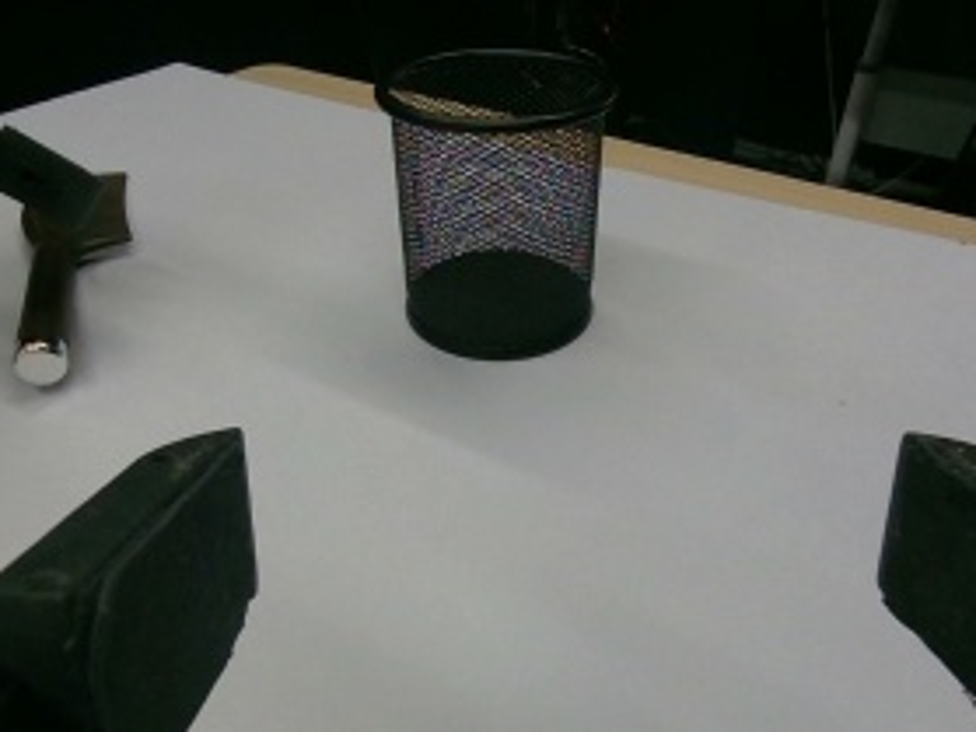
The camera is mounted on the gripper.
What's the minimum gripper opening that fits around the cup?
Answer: About 7.5 centimeters, judging by the image.
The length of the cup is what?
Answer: 12.7 centimeters or so.
